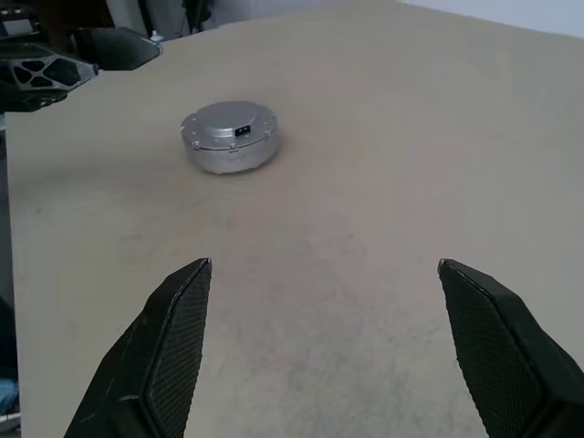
Input: In terms of depth, which comes first from the camera: the motor housing near (229, 137) or the spot at (389, 382)?
Output: The spot at (389, 382) is closest.
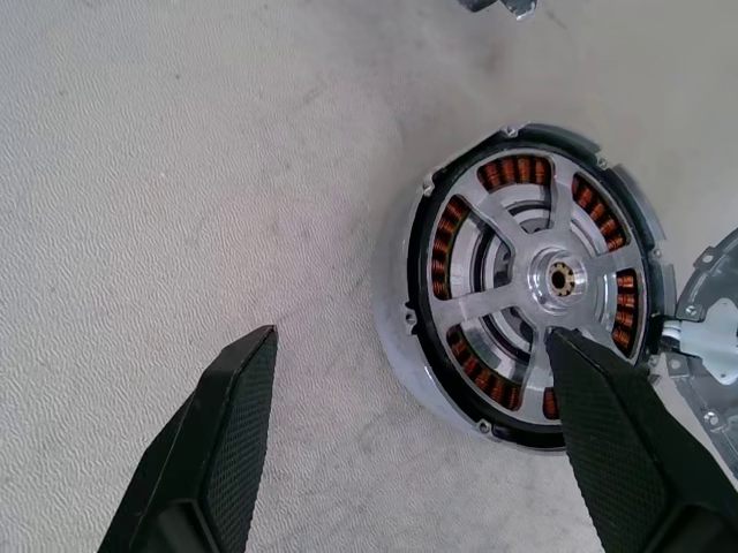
Input: In terms of depth, which comes first from the camera: the spot at (495, 75) or the spoked rotor near (542, 282)?
Output: The spoked rotor near (542, 282) is closest.
